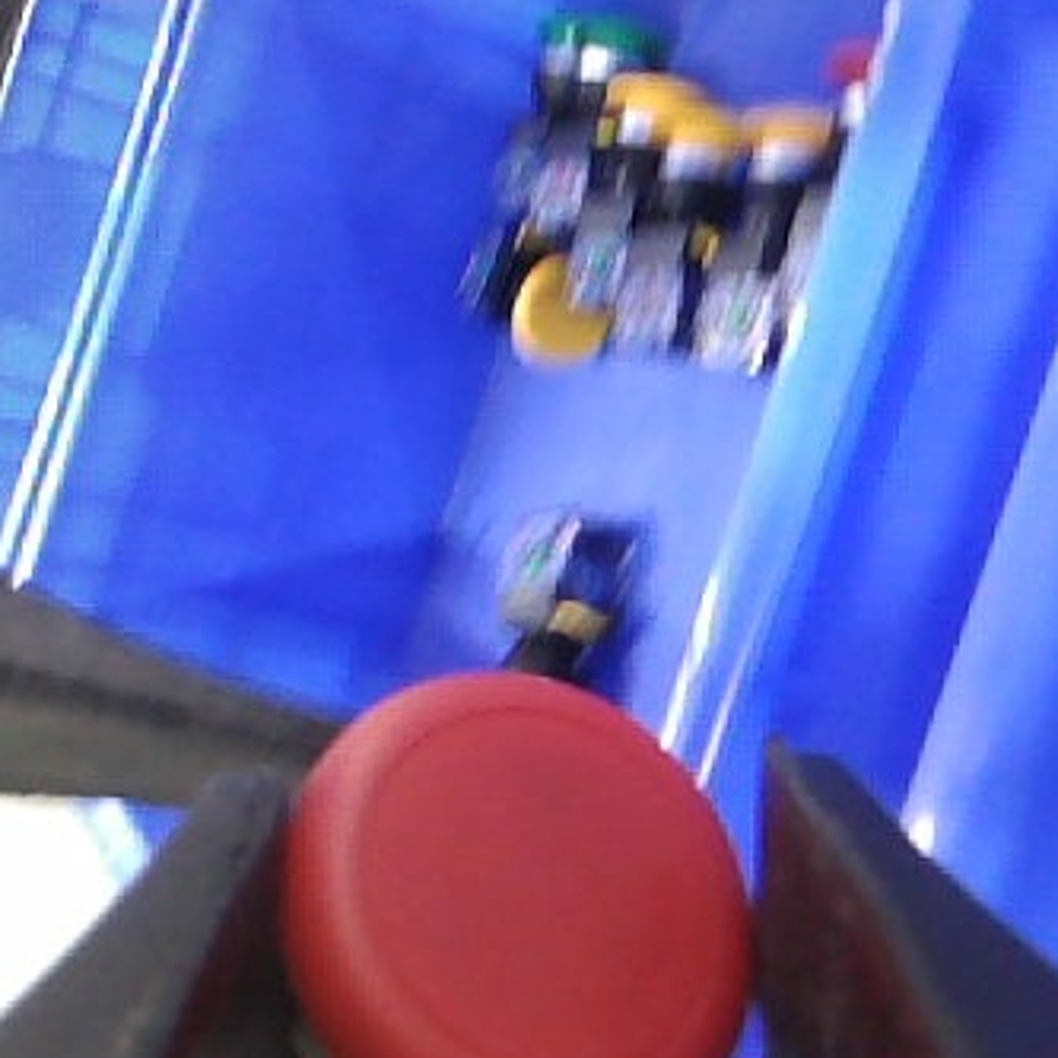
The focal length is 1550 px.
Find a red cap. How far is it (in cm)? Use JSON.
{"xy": [516, 897], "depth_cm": 10.8}
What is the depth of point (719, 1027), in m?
0.107
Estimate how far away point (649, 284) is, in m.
0.507
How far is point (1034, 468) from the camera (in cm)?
15.8
